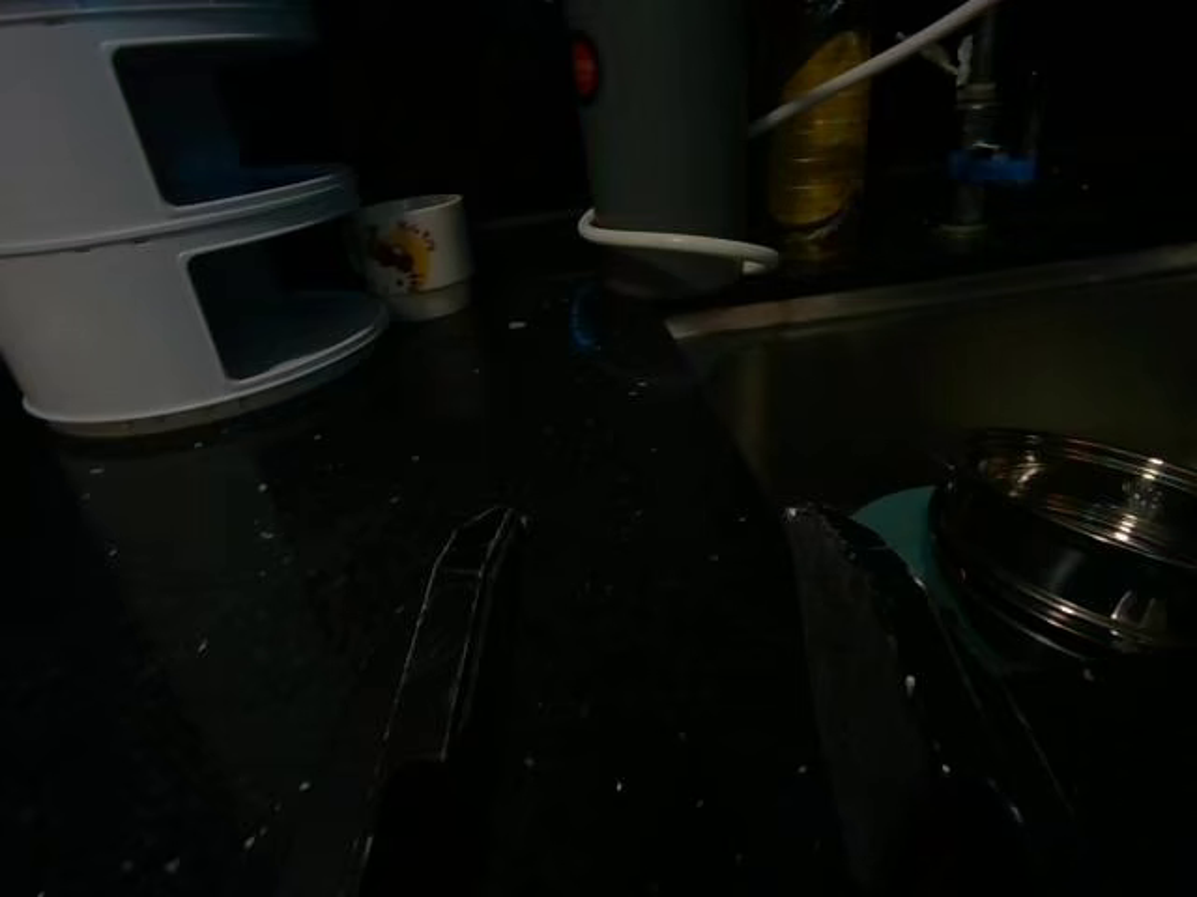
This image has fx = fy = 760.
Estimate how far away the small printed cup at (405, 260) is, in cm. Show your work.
True size ≈ 7.6 cm
Edge pixels: (362, 268), (469, 250)
Size in pixels = √((469 − 362)² + (268 − 250)²) = 109 px
Distance = focal length × true size / size in pixels = 760 × 7.6 / 109 = 53.0 cm
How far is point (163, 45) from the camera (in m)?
0.361
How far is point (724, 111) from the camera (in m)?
0.478
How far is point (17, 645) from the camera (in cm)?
25.4
